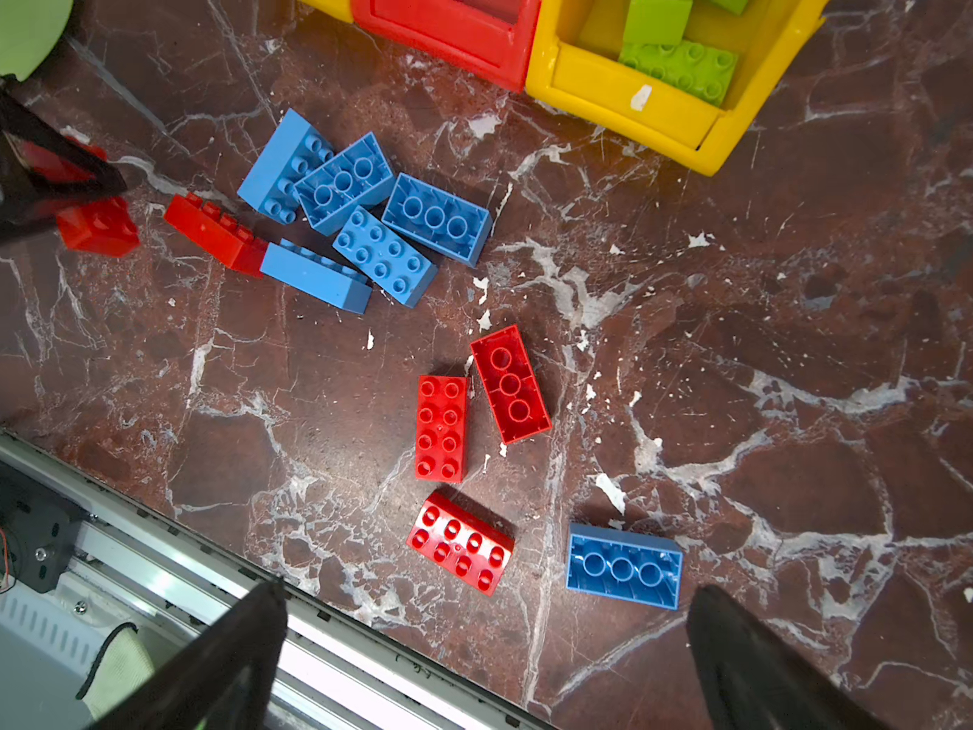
> To put the blue brick at (627, 566) where the red lego at (449, 536) is, should it go right or left in the photo?
Left.
> What vertical direction in the picture is the red lego at (449, 536) from the glossy red brick at (441, 414), up or down?
Down.
> Is the red lego at (449, 536) too big across to fit between gripper fingers set to 0.072 m?
No.
> In the image, does the blue brick at (627, 566) appear up or down from the yellow container at (579, 79)?
Down.
> Is the glossy red brick at (441, 414) narrower than a width of 0.014 m?
No.
> What horizontal direction, left or right, takes the blue brick at (627, 566) to the glossy red brick at (441, 414) in this picture?
Left.
